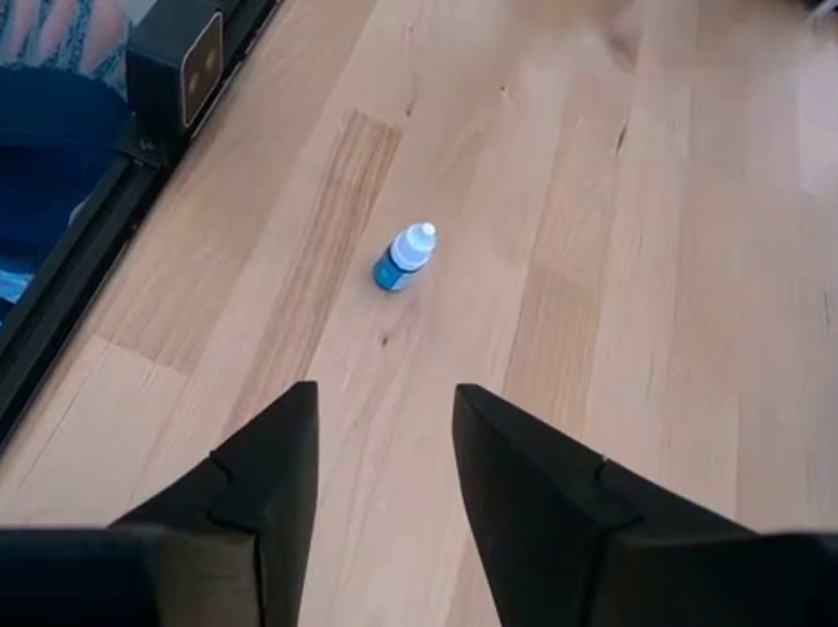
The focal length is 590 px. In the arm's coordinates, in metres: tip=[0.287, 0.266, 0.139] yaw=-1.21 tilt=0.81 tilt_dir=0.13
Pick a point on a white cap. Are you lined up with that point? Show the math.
White cap: pixel (406, 258)
Going straight down, the gripper lands at: (274, 498)
Gap right in the picture ≈ 0.051 m
Gap up in the picture ≈ 0.104 m
Picture right, in the arm's axes = (cos(yaw), sin(yaw)) = (cos(-1.21), sin(-1.21)) = (0.353, -0.936)
Picture up, in the arm's axes = (-sin(yaw), cos(yaw)) = (0.936, 0.353)
Move = gap right × picture right + gap up × picture up = 0.051 × (0.353, -0.936) + 0.104 × (0.936, 0.353) = (0.115, -0.011) m
Goal = tip + move = (0.287, 0.266) + (0.115, -0.011) = (0.402, 0.255) m
Length of the move = √(0.115² + (-0.011)²) = 0.116 m
Lined up (within 0.02 m)? 0.116 ≥ 0.02, so no
